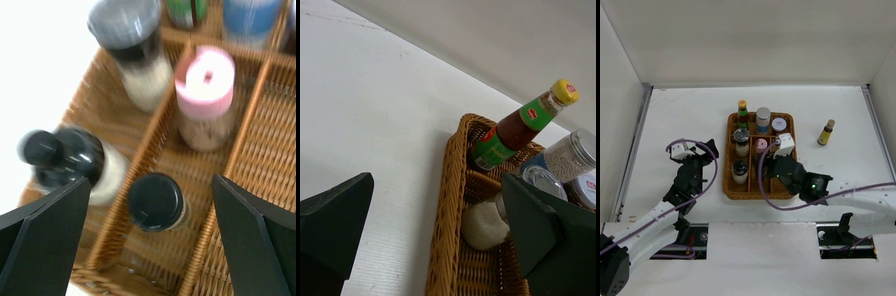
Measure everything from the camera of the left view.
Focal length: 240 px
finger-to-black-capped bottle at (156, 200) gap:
3.5 cm
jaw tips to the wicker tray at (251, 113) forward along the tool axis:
9.8 cm
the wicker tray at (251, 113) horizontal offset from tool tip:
right 9.7 cm
